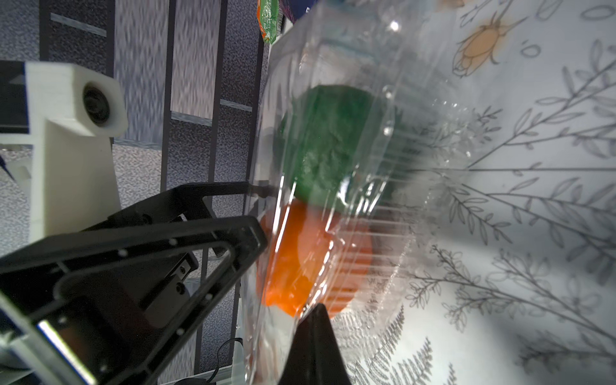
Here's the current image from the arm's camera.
The surface at x=428, y=213 closer than 6 cm to the lens?
Answer: nope
How far are the surface at x=533, y=32 and the surface at x=428, y=213 from each other?
Answer: 7.7 cm
Looking at this photo, what's the depth of the surface at x=432, y=283?
Answer: 10.8 cm
The surface at x=523, y=218 is how far from the camera?
Answer: 7.9 cm
